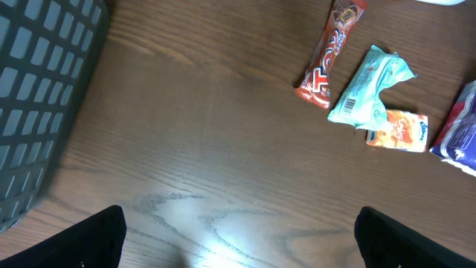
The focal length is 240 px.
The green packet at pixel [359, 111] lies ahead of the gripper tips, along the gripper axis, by 24.2 cm.
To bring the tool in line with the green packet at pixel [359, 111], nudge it right.
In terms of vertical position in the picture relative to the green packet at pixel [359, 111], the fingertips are further down.
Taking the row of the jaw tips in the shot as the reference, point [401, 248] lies below it.
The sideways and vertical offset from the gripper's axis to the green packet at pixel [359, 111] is 16.5 cm to the right and 4.5 cm down.
